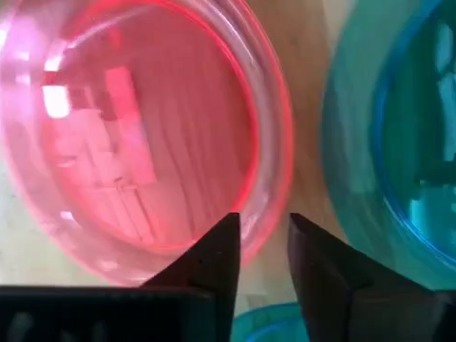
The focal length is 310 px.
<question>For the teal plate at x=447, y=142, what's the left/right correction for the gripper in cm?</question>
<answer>right 6.3</answer>
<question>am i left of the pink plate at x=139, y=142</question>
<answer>no</answer>
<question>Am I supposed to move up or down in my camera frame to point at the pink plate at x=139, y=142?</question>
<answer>up</answer>
